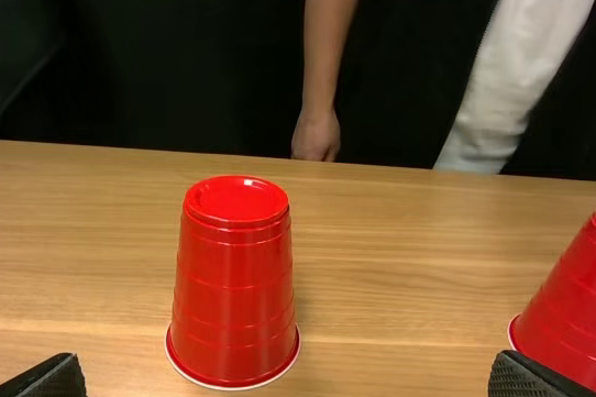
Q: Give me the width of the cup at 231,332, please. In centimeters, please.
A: 7.1
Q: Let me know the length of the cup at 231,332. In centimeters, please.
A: 13.6
